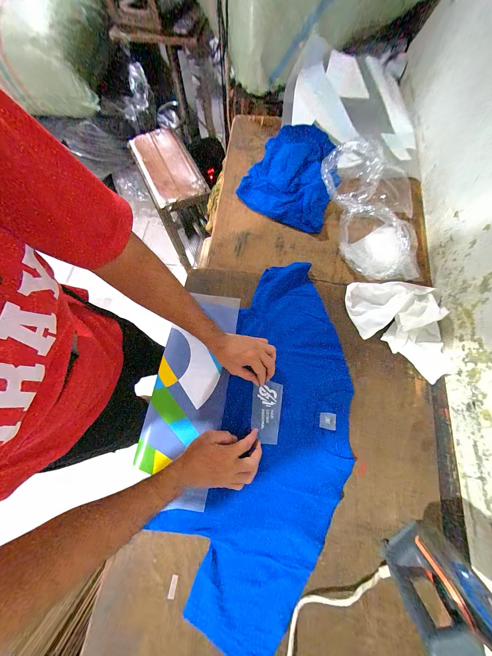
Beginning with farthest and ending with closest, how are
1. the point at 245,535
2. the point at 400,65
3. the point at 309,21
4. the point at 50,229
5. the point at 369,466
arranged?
the point at 400,65 > the point at 309,21 > the point at 369,466 > the point at 245,535 > the point at 50,229

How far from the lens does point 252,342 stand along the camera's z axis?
46.1 centimetres

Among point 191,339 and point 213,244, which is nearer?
point 191,339

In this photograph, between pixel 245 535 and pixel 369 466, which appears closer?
pixel 245 535

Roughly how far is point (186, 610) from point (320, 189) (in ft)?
3.086

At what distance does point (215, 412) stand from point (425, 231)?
30.18 inches

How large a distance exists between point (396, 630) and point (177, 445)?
1.612ft

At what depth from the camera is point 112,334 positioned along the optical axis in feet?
1.671

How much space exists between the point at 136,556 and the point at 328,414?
440mm

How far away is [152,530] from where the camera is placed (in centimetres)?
39.3

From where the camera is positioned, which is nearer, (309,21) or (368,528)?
(368,528)

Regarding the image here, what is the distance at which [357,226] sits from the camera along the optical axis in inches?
24.90

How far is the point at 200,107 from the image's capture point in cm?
150.1

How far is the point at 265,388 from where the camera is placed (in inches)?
19.00

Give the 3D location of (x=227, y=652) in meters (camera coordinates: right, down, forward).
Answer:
(-0.030, 0.526, 0.354)

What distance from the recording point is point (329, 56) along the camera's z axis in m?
0.588

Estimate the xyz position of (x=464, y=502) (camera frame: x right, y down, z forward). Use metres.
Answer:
(0.438, 0.350, 0.438)

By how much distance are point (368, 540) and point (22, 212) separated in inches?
28.74

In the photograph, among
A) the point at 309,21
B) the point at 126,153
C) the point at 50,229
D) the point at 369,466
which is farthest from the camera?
the point at 126,153

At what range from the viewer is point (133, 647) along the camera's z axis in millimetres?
354

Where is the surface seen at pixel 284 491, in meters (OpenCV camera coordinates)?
(0.074, 0.316, 0.422)

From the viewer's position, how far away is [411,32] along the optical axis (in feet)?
2.451

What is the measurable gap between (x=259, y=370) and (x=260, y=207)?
1.561 ft
